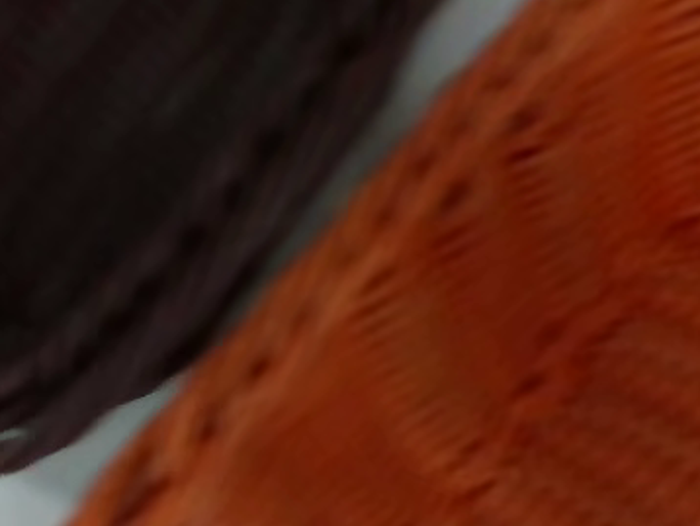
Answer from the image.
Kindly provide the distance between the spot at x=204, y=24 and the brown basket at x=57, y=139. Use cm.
5.1

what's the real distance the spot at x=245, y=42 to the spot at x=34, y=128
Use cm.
6.1

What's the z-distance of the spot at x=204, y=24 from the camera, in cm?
32.8

